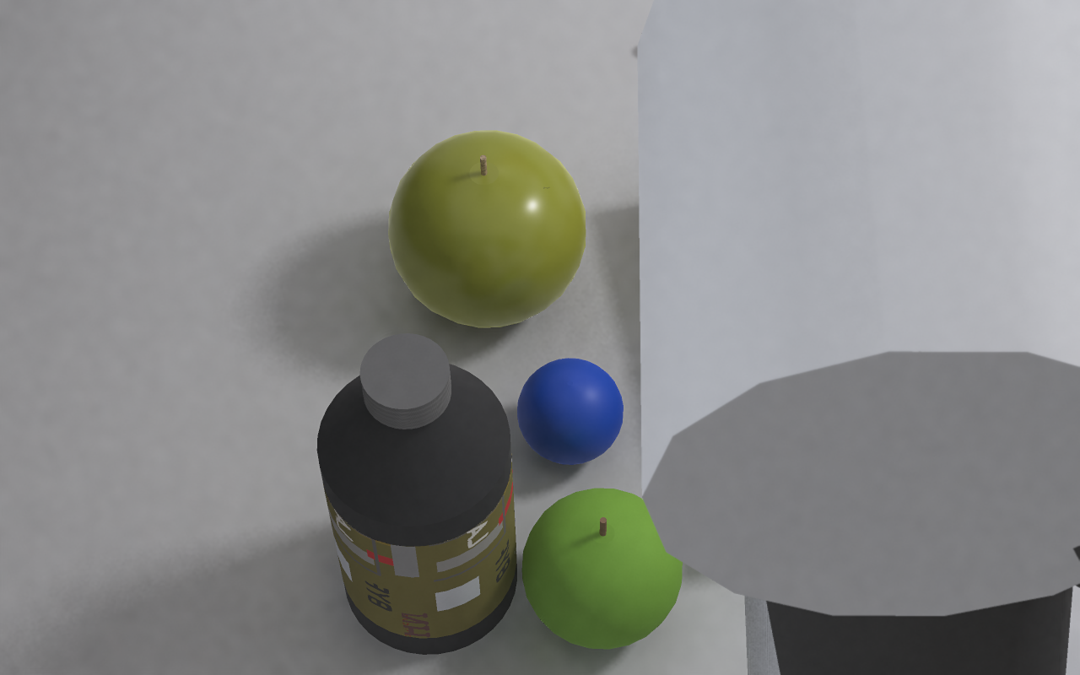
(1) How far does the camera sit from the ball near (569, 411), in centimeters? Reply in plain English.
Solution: Measured from the camera, the ball near (569, 411) is 81.7 centimetres away.
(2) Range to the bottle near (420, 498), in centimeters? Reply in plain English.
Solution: In this image, the depth of the bottle near (420, 498) is roughly 71.3 centimetres.
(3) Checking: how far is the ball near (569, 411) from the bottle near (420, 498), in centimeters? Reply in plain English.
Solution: The direct distance between the ball near (569, 411) and the bottle near (420, 498) works out to 11.9 centimetres.
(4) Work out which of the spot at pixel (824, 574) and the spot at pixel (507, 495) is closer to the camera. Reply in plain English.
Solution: Comparing how far the spot at pixel (824, 574) and the spot at pixel (507, 495) are from the camera, the nearer is the spot at pixel (824, 574).
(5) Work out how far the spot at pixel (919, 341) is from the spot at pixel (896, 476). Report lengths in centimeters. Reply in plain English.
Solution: The vector from the spot at pixel (919, 341) to the spot at pixel (896, 476) has a length of 4.4 centimetres.
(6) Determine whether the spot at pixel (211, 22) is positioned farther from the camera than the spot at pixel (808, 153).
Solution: yes
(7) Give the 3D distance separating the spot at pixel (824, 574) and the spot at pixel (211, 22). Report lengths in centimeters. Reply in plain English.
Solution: distance from the spot at pixel (824, 574) to the spot at pixel (211, 22) is roughly 62.0 centimetres
